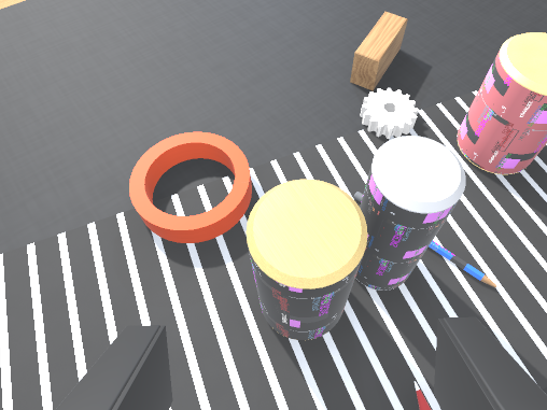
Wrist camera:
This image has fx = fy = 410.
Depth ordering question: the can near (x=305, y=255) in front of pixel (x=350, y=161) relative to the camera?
Yes.
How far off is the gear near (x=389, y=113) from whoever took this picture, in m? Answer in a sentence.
It's roughly 0.400 m from the lens.
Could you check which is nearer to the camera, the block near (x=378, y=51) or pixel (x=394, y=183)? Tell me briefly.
Going with pixel (x=394, y=183).
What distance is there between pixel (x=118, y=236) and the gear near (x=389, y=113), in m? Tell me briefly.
roughly 0.274 m
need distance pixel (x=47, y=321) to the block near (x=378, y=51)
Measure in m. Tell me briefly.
Approximately 0.376 m.
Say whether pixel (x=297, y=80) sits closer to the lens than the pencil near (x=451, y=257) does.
No.
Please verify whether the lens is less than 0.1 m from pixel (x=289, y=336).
No.
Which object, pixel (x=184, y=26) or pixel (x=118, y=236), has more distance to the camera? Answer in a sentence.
My answer is pixel (x=184, y=26).
